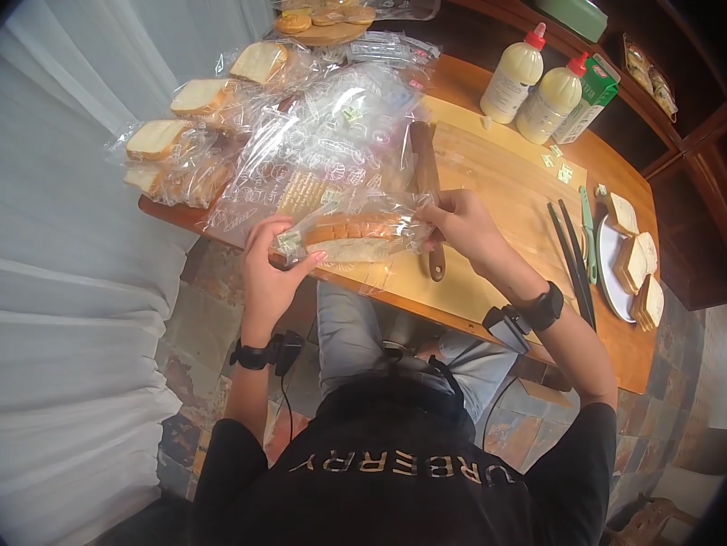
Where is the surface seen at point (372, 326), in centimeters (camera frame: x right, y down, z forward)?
(2.1, 12.1, 63.5)

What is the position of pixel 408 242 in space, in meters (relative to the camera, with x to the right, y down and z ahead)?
(0.054, -0.036, 0.331)

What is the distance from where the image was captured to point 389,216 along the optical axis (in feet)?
1.041

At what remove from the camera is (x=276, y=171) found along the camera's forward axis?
40.9cm

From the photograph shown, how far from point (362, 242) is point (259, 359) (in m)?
0.207

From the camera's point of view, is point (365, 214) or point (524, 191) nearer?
point (365, 214)

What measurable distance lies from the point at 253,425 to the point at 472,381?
0.464m

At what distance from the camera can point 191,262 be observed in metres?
1.132

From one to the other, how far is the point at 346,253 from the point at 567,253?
35.9 centimetres

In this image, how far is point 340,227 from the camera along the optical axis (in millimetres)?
317

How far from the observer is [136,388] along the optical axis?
2.996 ft

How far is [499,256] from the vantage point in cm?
26.0

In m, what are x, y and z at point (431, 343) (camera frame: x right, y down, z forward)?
(0.253, 0.257, 0.992)

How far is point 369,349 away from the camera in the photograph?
58.0 cm

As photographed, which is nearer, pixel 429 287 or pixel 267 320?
pixel 267 320

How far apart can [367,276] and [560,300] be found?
0.833ft

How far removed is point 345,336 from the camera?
565 millimetres

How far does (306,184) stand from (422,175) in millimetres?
176

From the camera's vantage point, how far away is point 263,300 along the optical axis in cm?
32.0

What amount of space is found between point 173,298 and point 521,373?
1.509m
